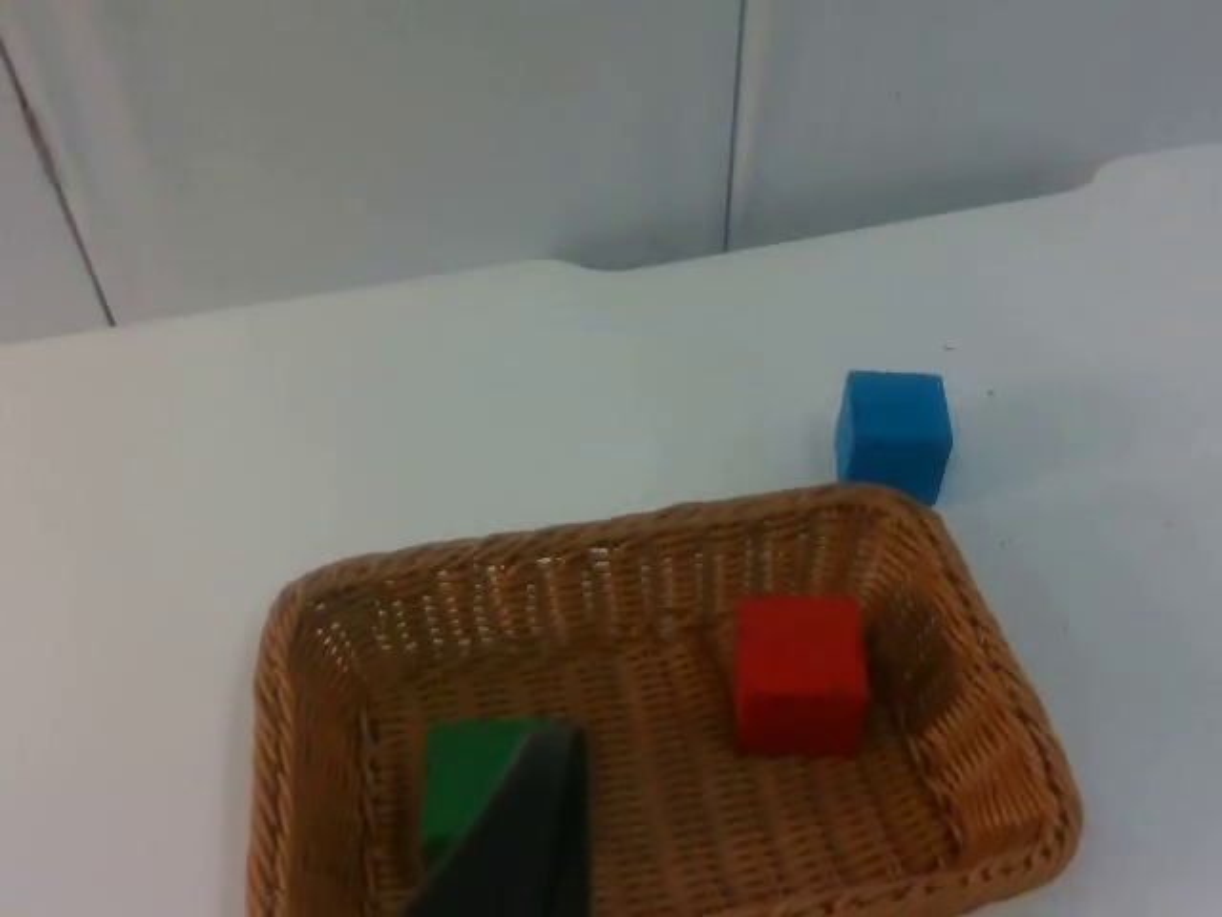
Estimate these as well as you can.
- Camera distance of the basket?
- 0.526 m
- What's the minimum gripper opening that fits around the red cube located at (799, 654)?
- 0.050 m
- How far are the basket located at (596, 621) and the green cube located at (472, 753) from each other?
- 0.106 m
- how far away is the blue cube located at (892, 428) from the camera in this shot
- 0.580 m
